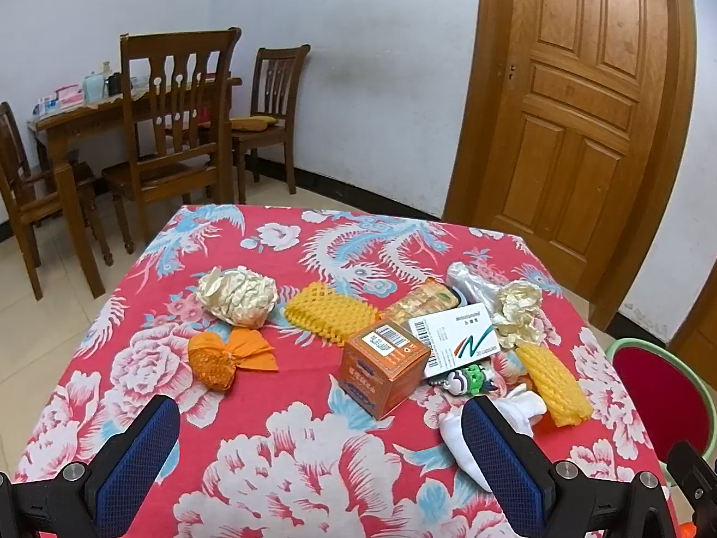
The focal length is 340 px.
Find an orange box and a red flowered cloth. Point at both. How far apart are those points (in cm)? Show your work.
Orange box: pixel (384, 362), depth: about 21.2 cm
Red flowered cloth: pixel (290, 514), depth: about 17.5 cm
Gap in the image plane: about 10.8 cm
Depth gap = 21.2 - 17.5 = 3.7 cm
Straight-line distance = sqrt(gap in the image plane^2 + depth gap^2) = sqrt(10.8^2 + 3.7^2) = 11.4 cm
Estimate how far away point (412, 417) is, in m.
0.24
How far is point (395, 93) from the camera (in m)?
1.39
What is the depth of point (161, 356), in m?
0.26
